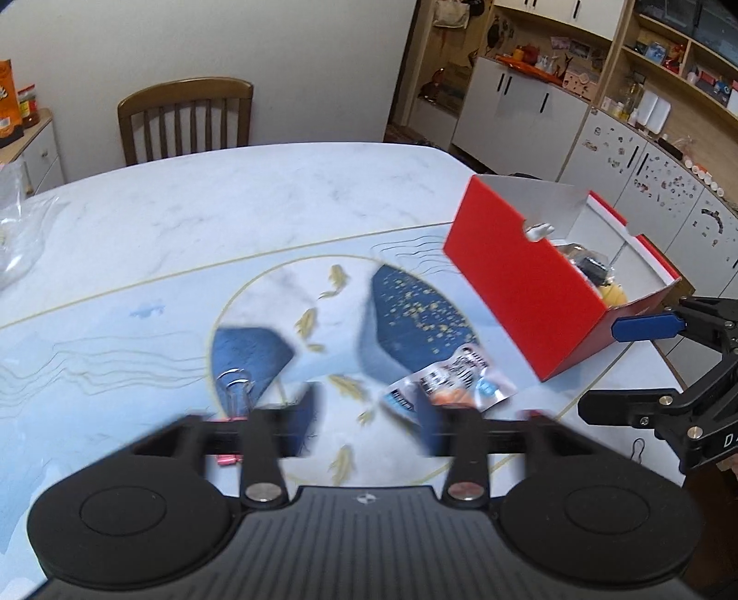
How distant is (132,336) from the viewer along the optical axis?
25.4 centimetres

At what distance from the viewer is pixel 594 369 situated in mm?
332

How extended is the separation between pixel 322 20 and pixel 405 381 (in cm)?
120.1

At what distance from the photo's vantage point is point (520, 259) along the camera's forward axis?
1.011 ft

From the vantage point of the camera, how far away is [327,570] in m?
0.041

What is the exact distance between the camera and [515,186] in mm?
386

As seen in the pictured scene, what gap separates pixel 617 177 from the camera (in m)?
1.452

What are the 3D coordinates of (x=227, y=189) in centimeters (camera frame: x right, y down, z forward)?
(-19.2, -16.5, 43.4)

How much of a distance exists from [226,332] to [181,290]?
73 mm

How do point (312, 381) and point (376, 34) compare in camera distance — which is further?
point (376, 34)

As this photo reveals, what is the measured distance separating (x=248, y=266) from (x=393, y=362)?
175mm

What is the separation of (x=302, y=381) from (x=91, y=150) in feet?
3.815

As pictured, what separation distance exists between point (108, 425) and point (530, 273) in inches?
15.18

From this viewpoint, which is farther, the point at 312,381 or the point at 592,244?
the point at 592,244

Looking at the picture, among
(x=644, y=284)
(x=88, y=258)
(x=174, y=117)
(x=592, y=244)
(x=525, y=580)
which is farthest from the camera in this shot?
(x=174, y=117)

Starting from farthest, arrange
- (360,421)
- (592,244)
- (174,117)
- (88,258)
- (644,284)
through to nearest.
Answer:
(174,117) → (592,244) → (644,284) → (88,258) → (360,421)

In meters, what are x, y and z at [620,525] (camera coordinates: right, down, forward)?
(0.046, 0.039, 0.040)

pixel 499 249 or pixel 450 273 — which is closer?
pixel 499 249

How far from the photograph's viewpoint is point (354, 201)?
0.463m

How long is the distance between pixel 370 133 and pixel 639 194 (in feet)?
4.838

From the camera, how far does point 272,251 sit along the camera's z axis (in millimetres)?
361

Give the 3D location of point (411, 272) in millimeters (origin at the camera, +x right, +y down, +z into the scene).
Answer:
(51, -39, 381)

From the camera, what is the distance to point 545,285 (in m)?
0.286
